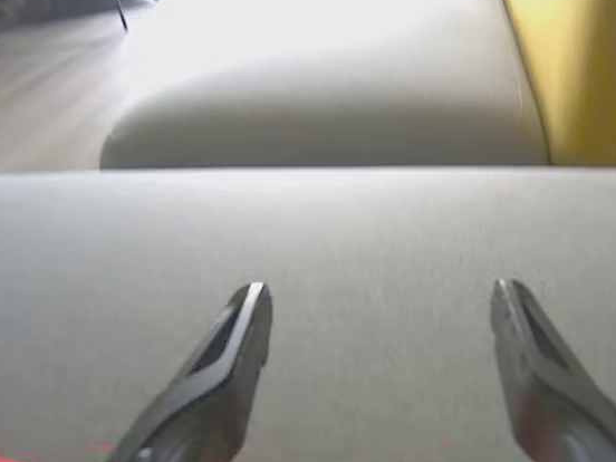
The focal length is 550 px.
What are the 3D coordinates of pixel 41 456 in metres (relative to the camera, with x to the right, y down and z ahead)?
(-0.128, 0.109, 0.275)

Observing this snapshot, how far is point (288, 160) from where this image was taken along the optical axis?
666 mm

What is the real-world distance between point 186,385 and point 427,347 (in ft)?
0.74

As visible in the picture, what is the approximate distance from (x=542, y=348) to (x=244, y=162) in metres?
0.61

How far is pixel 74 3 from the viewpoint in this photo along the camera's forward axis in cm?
293.9

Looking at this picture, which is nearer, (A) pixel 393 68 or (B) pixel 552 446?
(B) pixel 552 446

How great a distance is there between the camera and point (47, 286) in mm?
387

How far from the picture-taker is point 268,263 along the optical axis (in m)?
0.37

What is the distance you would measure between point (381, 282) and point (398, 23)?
0.66 m

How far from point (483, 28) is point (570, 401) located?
0.89 m

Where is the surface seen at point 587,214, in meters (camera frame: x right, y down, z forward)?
(0.203, -0.012, 0.380)

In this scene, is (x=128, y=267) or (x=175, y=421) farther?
(x=128, y=267)

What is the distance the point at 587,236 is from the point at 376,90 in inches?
15.02

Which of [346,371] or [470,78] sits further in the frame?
[470,78]

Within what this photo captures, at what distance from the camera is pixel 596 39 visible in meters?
0.52

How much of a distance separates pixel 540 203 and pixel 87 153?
139.8 centimetres

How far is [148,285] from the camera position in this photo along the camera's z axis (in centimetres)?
37.1

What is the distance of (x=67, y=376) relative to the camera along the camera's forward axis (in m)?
0.31

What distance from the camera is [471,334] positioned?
0.964 feet

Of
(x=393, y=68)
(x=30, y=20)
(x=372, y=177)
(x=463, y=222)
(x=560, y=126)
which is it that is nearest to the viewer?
(x=463, y=222)

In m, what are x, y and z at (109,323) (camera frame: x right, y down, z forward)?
(-0.119, 0.056, 0.346)

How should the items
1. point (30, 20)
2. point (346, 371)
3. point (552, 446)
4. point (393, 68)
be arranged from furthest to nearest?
point (30, 20) > point (393, 68) > point (346, 371) > point (552, 446)

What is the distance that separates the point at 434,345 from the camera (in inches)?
11.45
